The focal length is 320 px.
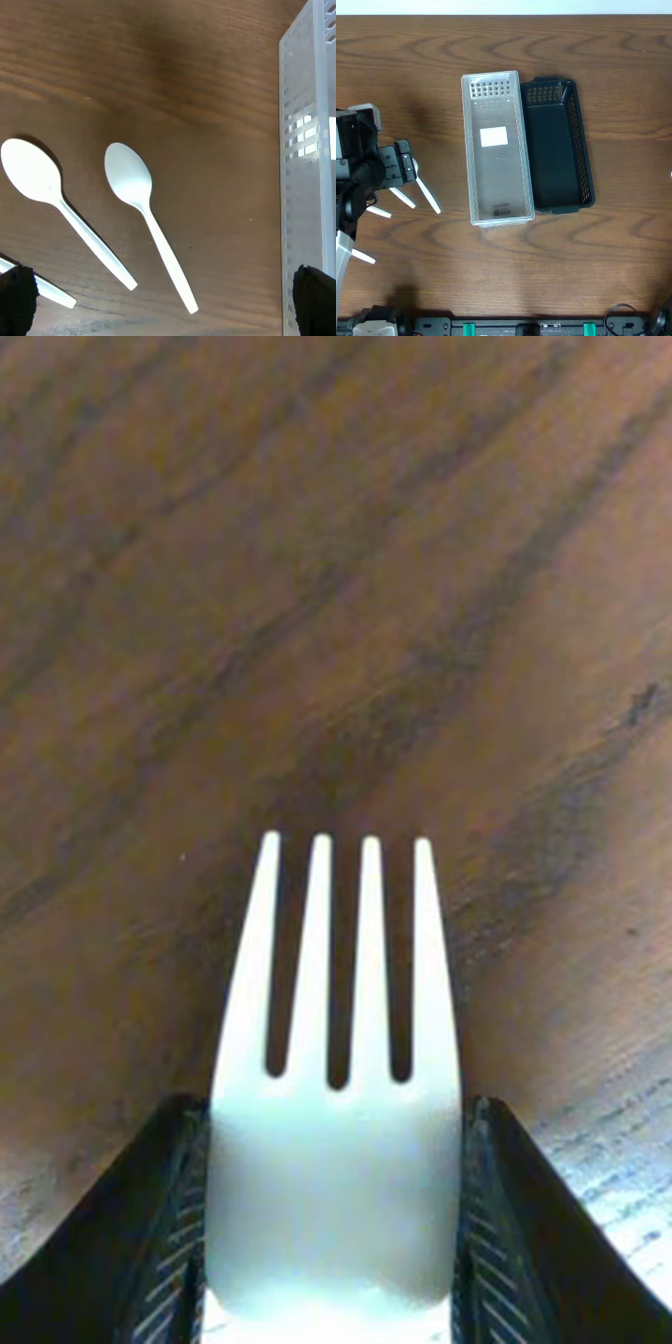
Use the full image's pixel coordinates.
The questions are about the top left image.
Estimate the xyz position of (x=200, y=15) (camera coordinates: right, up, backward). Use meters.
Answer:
(0.034, 0.161, -0.341)

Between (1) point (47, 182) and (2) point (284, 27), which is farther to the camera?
(2) point (284, 27)

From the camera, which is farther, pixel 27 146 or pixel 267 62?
pixel 267 62

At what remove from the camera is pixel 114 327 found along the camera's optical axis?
27.8cm

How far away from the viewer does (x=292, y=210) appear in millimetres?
289

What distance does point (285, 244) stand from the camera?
0.990 feet

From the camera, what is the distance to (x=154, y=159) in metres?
0.31

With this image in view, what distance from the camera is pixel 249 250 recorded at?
307mm

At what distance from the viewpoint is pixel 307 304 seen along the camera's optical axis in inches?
3.44

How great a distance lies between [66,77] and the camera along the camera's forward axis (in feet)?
1.01

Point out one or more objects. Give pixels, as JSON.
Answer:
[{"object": "clear basket", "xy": [303, 190]}]

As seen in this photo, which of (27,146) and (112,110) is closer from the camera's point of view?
(27,146)

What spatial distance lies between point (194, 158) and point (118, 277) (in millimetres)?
130

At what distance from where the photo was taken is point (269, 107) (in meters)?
0.34

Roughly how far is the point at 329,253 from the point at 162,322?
152mm

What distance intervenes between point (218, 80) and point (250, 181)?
10.8 centimetres

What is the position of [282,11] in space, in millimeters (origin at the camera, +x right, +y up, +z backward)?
(126, 172, -356)

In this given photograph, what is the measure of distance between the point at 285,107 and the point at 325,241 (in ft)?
0.47
